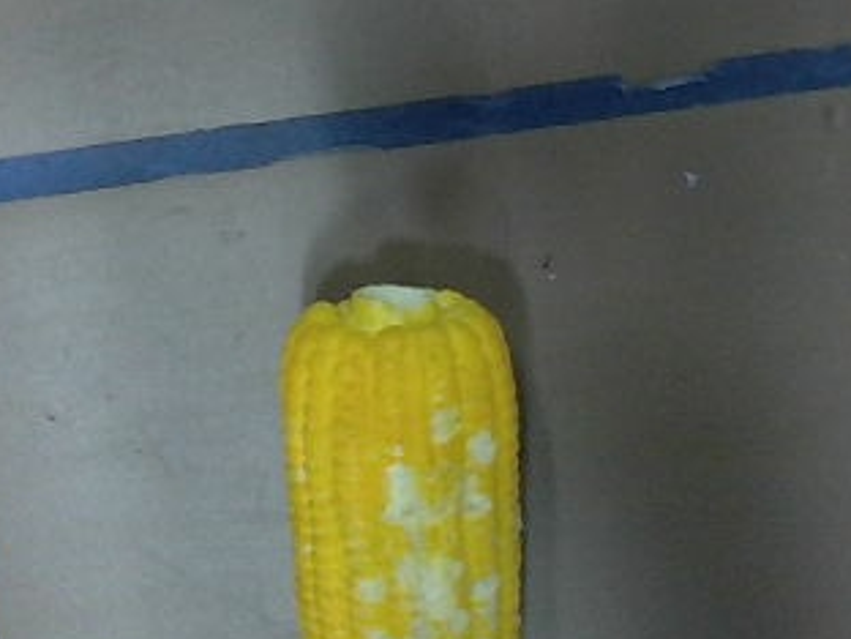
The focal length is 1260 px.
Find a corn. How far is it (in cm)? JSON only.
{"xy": [402, 416], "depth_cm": 25.8}
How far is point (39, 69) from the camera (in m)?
0.28
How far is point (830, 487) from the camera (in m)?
0.31
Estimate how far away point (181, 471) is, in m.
0.31
